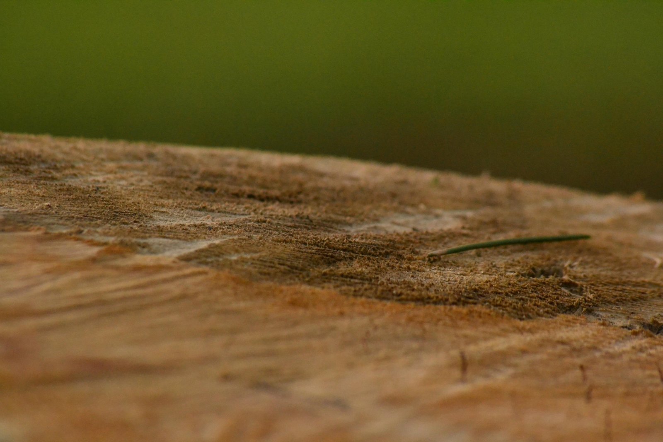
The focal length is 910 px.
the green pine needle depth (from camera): 0.104m
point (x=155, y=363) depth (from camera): 0.071m
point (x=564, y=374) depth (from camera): 0.077m
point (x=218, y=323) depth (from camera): 0.075m
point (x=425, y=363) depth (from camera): 0.075m
